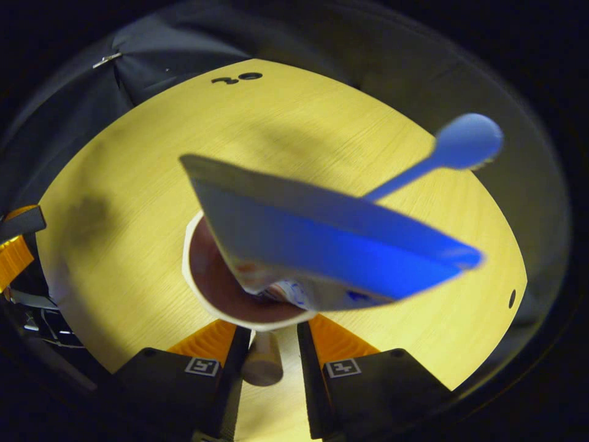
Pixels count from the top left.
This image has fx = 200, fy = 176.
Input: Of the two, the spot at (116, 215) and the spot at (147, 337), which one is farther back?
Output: spot at (116, 215)
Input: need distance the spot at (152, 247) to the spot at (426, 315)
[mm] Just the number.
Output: 327
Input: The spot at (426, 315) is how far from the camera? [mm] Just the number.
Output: 168
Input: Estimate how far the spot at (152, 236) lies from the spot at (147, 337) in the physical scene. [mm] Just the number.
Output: 133
